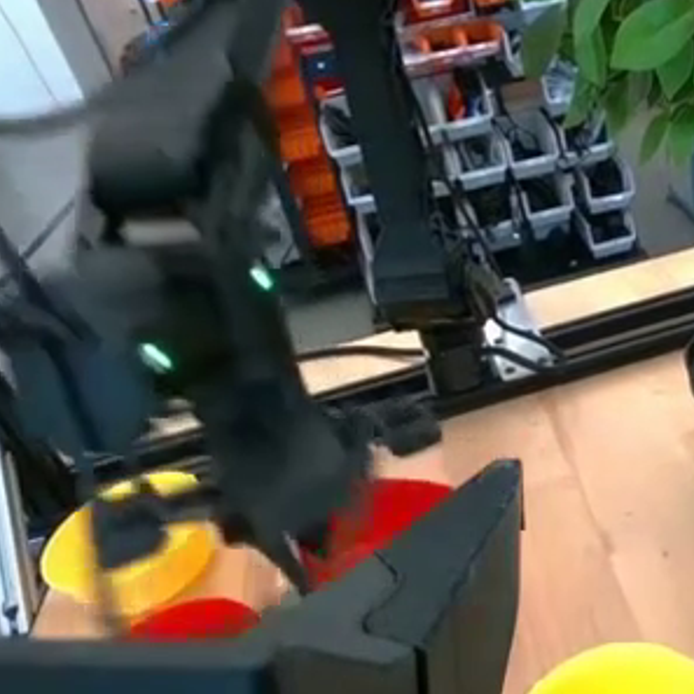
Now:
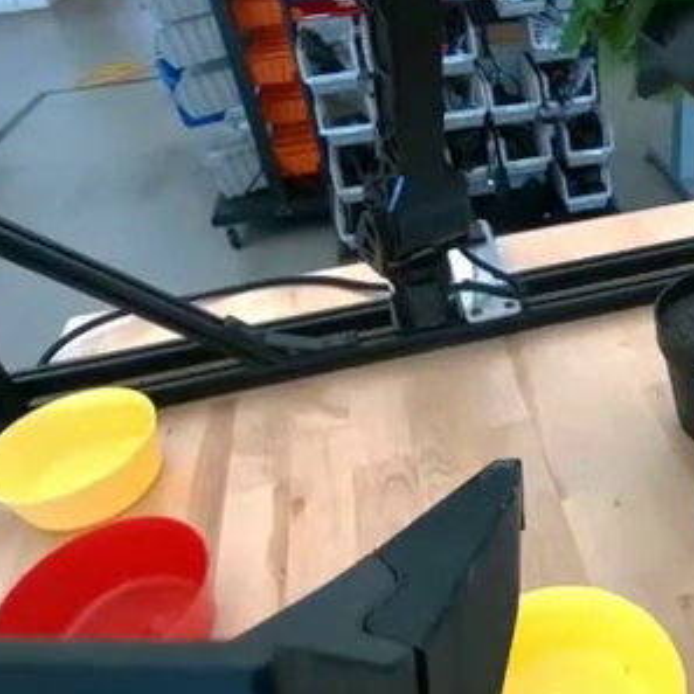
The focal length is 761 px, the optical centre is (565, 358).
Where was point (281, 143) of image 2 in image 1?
[311, 215]
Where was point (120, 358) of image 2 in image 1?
[169, 441]
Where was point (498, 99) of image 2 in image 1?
[518, 154]
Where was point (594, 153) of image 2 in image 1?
[615, 198]
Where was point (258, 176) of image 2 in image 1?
[290, 249]
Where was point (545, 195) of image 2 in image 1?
[570, 243]
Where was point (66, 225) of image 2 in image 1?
hidden
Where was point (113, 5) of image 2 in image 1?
hidden
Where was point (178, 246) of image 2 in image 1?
hidden
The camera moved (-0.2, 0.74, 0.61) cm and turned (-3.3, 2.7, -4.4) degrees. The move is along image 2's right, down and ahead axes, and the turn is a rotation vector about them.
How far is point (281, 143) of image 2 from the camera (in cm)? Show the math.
In image 1: (311, 215)
Lens distortion: small
Without the rotation = (311, 215) rotated by (3.3, -2.7, 4.4) degrees = (281, 145)
Shift in y = 145 − 143 = 2 px, too small to triangulate
Depth ≈ 263.9 cm
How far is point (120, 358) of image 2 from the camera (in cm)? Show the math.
In image 1: (169, 441)
Lens distortion: small
Without the rotation = (169, 441) rotated by (3.3, -2.7, 4.4) degrees = (120, 366)
Shift in y = 366 − 358 = 8 px, too small to triangulate
Depth ≈ 66.9 cm
